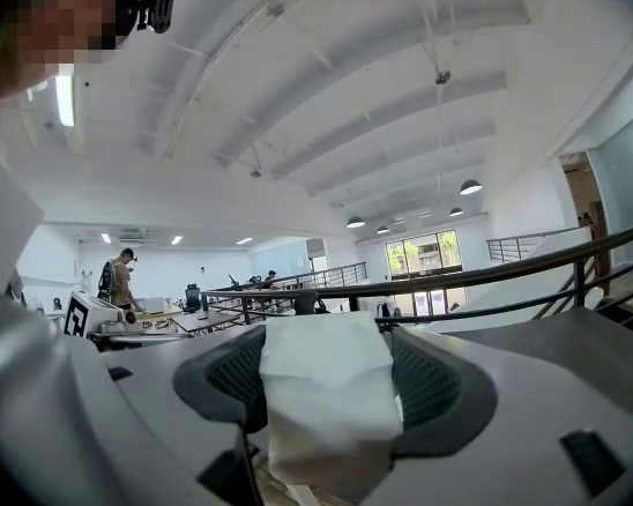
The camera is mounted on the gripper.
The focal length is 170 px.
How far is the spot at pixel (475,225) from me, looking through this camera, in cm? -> I'd estimate 512.3 cm.
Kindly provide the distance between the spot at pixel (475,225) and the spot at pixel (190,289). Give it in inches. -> Roughly 408.6 in in a straight line.
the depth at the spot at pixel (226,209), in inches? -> Approximately 143.3 in.
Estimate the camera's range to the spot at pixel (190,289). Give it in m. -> That's 5.028 m.
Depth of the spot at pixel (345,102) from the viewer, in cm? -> Depth: 242.7 cm.
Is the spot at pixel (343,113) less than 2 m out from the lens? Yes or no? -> no
